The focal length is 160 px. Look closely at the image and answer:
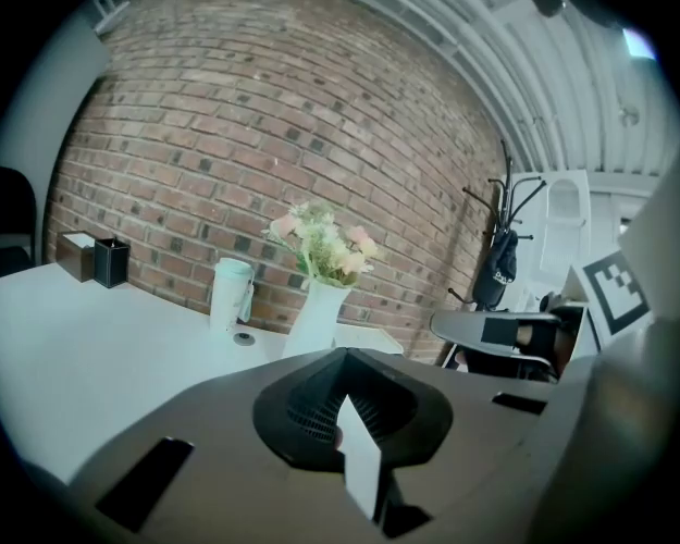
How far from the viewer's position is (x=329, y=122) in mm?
406

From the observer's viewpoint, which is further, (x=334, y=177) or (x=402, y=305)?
(x=402, y=305)

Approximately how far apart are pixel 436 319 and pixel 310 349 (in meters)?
0.245

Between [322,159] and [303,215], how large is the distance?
13.29 inches

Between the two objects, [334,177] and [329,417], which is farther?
[334,177]

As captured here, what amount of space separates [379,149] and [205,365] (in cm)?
77.1

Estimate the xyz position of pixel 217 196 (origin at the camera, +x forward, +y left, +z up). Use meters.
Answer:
(0.359, 0.332, 0.204)

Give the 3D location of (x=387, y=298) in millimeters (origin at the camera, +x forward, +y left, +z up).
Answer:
(625, -188, -105)

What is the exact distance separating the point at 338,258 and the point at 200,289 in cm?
43.3

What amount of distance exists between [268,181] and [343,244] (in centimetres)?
32.9

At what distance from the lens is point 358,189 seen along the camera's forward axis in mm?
490

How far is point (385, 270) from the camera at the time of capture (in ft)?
1.942

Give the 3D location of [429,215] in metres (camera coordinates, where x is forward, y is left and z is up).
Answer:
(0.612, -0.370, 0.233)

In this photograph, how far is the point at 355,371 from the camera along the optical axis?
95 millimetres

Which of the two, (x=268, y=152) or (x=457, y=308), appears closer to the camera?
(x=268, y=152)

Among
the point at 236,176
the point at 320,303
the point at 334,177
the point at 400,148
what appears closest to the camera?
the point at 320,303

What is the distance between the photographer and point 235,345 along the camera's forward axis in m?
0.348

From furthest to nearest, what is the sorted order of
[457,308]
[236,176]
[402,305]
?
[457,308]
[402,305]
[236,176]

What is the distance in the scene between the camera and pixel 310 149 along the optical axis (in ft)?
1.352

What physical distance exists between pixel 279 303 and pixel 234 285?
17.0cm

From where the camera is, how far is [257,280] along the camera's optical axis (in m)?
0.447

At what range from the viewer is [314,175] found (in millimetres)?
436

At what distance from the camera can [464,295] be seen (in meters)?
0.836
